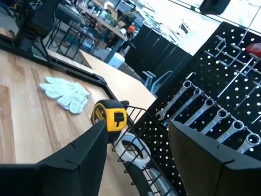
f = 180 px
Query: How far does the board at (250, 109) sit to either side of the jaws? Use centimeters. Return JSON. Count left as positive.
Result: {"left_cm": -24.0}
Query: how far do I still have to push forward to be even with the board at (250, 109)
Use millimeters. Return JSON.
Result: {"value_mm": 217}
